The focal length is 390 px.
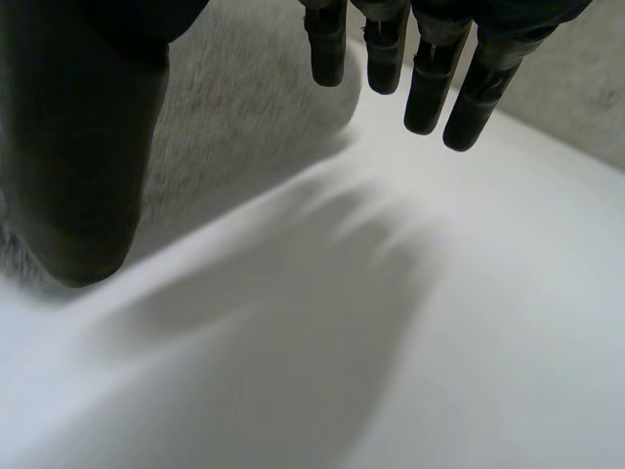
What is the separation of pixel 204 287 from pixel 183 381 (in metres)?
0.042

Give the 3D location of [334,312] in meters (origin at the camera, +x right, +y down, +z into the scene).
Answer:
(0.011, 0.036, 0.171)

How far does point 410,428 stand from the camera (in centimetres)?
13.6

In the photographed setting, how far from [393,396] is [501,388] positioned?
0.053m

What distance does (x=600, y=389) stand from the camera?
0.179 m

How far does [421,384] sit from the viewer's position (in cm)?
15.2

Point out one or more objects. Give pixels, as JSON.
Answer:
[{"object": "towel", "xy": [244, 88]}]

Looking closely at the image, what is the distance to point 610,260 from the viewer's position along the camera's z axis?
0.287 meters

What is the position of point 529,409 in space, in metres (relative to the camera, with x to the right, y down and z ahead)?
(0.091, 0.074, 0.157)

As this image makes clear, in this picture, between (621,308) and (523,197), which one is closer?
(621,308)

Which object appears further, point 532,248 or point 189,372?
point 532,248

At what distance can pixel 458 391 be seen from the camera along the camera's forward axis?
154 mm

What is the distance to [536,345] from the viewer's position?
18.9cm

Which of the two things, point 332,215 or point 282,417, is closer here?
point 282,417

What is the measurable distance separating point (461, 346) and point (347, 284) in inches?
2.32

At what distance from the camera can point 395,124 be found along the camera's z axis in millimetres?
391

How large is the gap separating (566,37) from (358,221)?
1.600 feet

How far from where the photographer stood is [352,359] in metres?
0.153
